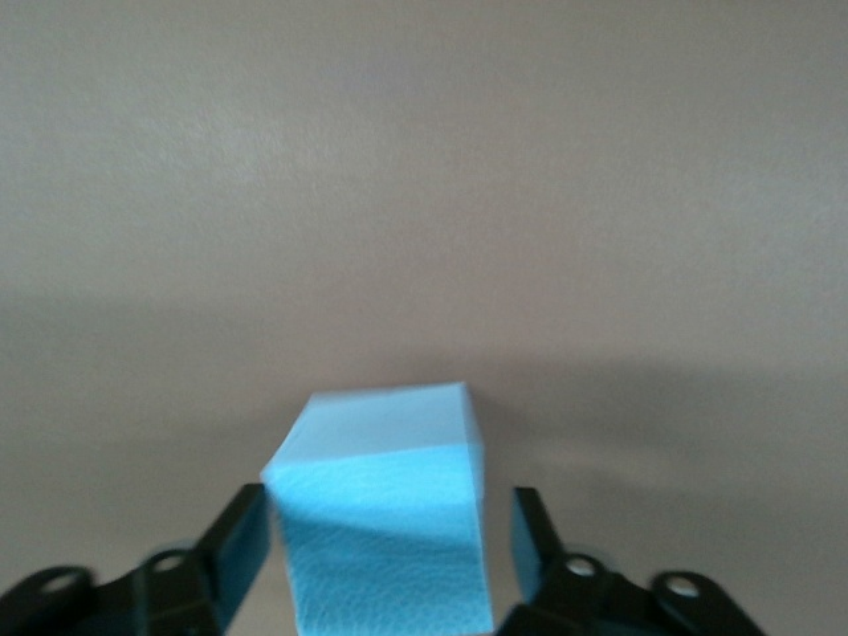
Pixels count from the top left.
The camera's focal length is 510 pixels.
Along the viewing direction, how far away is the blue block at pixel (372, 480)? No need to be exact. Answer: about 13 cm
Move the jaws to point at the blue block at pixel (372, 480): how far each way? No need to be exact. Answer: left: 0 cm, up: 2 cm
